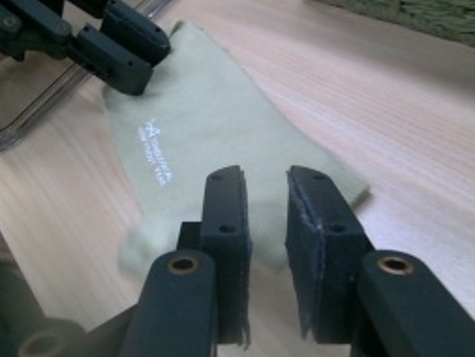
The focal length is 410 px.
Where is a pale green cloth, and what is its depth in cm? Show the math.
Pixel: (203, 124)
Opposite edges: (121, 264), (269, 102)
Span in the image = sqrt((269 - 121)^2 + (264 - 102)^2) = 219 px
True span: about 9.8 cm
Depth = focal length * true span / span in the image = 410 * 9.8 / 219 = 18.3 cm
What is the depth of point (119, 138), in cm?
21.3
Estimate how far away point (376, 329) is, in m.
0.062
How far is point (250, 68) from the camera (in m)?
0.207
